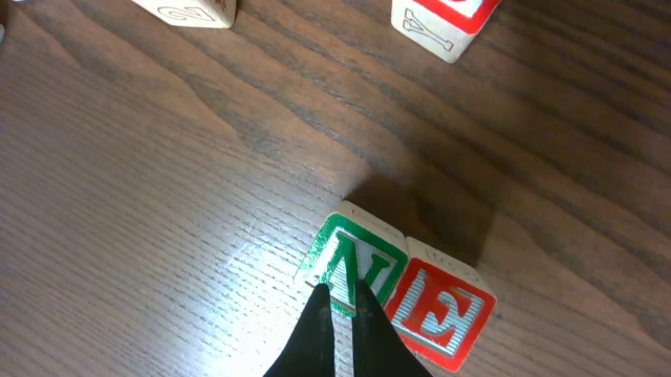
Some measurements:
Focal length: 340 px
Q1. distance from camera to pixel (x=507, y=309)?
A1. 13.4 centimeters

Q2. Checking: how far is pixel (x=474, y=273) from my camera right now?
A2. 12.4 centimeters

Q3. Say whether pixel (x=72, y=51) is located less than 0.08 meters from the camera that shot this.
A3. No

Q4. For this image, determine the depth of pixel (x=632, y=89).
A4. 12.2 centimeters

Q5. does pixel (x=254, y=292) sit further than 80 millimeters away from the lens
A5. Yes

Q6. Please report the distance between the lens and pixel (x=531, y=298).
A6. 13.2 centimeters

